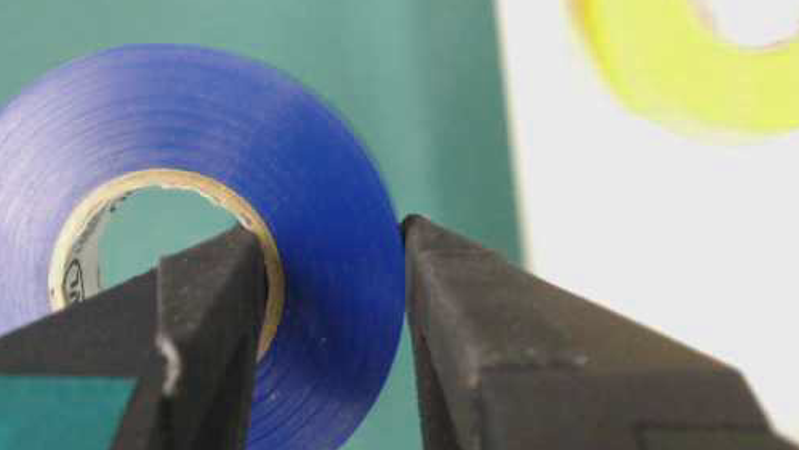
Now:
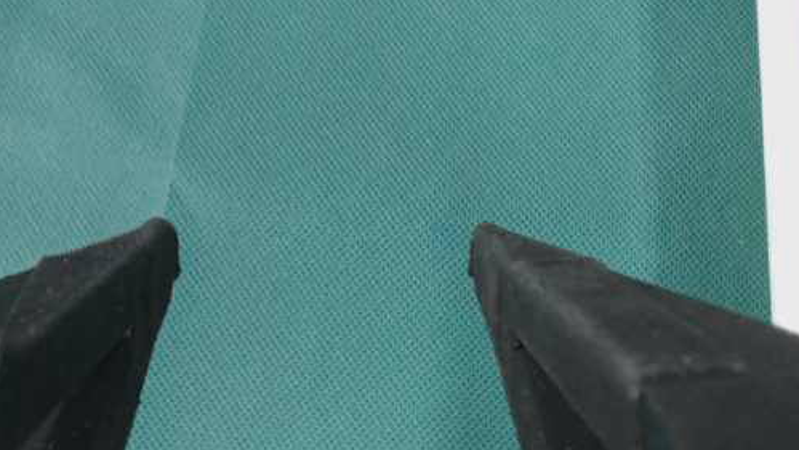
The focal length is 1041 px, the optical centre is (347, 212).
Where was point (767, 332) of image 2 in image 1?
on the gripper
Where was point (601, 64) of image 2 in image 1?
[366, 31]
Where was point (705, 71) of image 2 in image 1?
[468, 25]
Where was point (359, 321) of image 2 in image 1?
hidden
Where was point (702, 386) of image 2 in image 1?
on the gripper
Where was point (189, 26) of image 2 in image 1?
out of view
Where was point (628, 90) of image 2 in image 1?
[395, 54]
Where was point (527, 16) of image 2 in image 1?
out of view
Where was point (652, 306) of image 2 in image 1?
on the gripper
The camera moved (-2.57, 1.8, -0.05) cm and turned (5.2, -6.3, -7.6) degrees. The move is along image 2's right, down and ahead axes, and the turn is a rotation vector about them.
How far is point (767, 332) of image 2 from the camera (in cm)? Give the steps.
In image 1: it moves with the camera, so can't triangulate
Depth by eye: about 10.1 cm
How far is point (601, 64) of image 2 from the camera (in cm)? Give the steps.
In image 1: (366, 31)
Lens distortion: small
Without the rotation = (366, 31) rotated by (-5.2, 6.3, 7.6) degrees = (498, 137)
Shift in x = 498 - 601 = -103 px
Pixels from centre = 498 - 347 = 151 px
Depth = (focal length * move right - pixels from centre * move ahead) / shift = (1041 * (-2.57) - 151 * (-0.05)) / (-103) = (-2675.37 - (-7.55)) / (-103) = -2667.82 / (-103) = 25.9 cm
